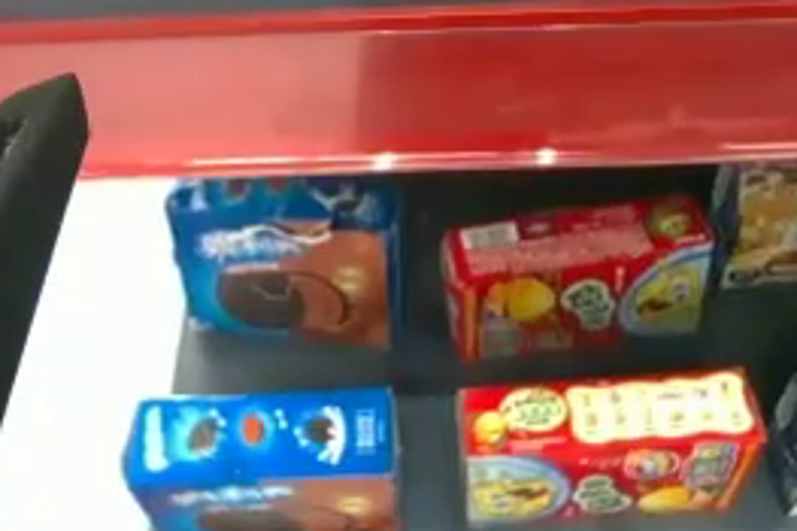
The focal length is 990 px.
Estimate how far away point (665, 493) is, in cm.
51.1
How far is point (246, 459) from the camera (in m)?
0.484
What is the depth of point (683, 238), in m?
0.548
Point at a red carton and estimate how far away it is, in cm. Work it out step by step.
Location: (583, 447)
Edges: (468, 458), (765, 437)
Size in the image = sqrt((765 - 468)^2 + (458 - 437)^2) = 298 px
Actual size: about 14.6 cm
Depth = focal length * actual size / size in the image = 990 * 14.6 / 298 = 48.5 cm
